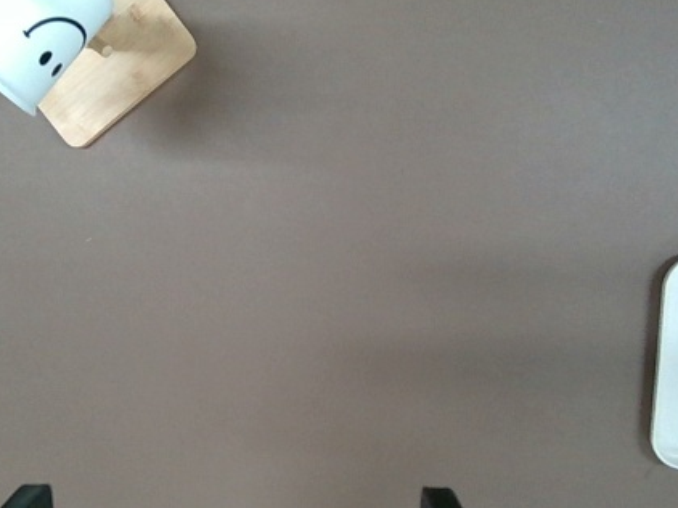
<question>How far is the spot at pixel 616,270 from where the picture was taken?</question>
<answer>about 644 millimetres</answer>
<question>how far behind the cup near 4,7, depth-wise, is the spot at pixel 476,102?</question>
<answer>about 309 millimetres</answer>
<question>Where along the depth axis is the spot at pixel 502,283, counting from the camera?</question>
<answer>about 641 millimetres</answer>
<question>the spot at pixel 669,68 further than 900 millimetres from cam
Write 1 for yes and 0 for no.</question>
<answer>0</answer>
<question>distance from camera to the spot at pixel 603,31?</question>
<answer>about 620 millimetres</answer>
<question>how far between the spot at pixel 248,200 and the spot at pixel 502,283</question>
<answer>about 267 millimetres</answer>
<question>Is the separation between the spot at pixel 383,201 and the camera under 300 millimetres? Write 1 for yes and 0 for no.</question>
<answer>0</answer>
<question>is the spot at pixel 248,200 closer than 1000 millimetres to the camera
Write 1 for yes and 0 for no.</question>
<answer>1</answer>
